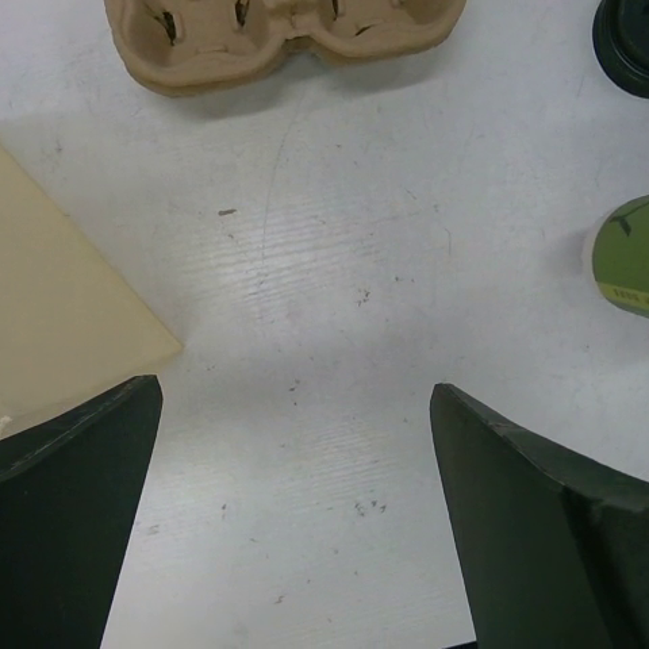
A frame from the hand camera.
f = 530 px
Question: Left or right of the claw is the tan paper bag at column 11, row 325?
Answer: Should be left.

Question: how far are the fingertips from the brown pulp cup carrier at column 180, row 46?
Answer: Roughly 11.5 inches.

